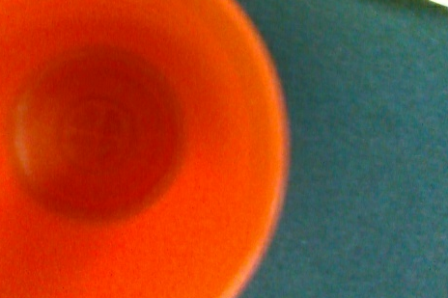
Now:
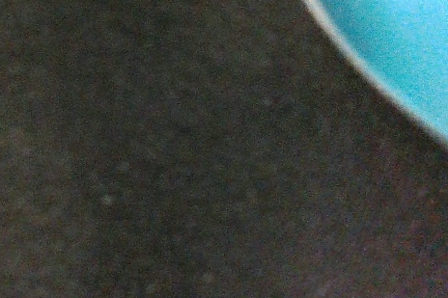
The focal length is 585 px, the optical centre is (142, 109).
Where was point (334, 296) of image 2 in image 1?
out of view
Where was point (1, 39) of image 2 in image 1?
out of view
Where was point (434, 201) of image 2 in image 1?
out of view
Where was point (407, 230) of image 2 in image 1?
out of view
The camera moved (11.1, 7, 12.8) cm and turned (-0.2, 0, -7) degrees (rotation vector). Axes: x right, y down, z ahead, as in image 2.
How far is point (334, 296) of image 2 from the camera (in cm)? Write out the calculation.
Same point in image 1: out of view, so can't triangulate
Estimated depth ≈ 4.9 cm
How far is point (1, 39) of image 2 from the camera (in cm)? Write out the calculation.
Same point in image 1: out of view, so can't triangulate
Estimated depth ≈ 5.0 cm
